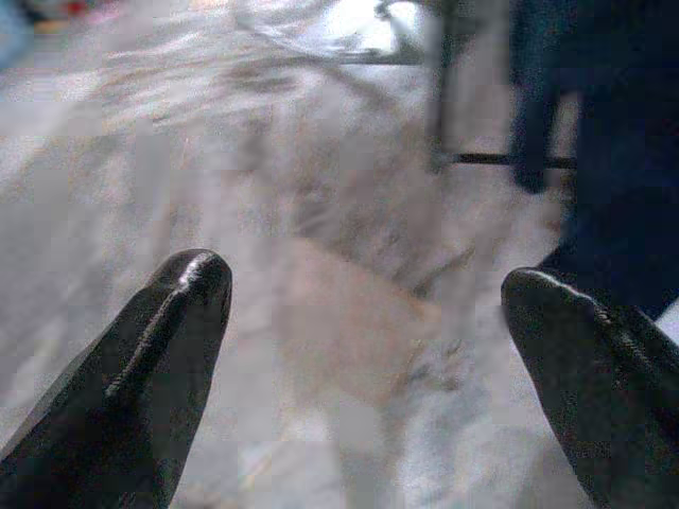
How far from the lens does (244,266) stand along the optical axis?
32.98 inches

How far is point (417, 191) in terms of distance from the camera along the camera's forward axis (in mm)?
869

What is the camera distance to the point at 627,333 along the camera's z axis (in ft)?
0.22

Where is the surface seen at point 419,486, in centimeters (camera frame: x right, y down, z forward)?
(11.0, 33.0, 60.3)

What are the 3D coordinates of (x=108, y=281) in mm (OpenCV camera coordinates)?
(-473, 59, 868)

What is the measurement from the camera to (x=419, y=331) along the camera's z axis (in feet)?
2.38

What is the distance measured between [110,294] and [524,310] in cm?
91.0

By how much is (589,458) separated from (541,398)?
1.7 centimetres

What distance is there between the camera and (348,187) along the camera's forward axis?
0.90 meters

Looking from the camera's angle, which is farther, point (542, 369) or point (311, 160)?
point (311, 160)

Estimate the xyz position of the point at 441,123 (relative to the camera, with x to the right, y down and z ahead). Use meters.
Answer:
(0.187, -0.241, 0.801)

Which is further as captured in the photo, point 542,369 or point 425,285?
point 425,285

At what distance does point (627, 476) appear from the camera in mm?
65

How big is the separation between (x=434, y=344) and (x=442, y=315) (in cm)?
5.4

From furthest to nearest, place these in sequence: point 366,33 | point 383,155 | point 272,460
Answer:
1. point 366,33
2. point 383,155
3. point 272,460

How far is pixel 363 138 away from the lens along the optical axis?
959 mm

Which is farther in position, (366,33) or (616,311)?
(366,33)

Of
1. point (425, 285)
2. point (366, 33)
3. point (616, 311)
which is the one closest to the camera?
point (616, 311)

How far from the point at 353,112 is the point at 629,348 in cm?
100.2

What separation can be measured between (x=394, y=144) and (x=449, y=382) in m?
0.52

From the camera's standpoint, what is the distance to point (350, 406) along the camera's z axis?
0.67m

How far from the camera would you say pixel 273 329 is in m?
0.77

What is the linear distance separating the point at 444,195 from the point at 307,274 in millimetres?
313
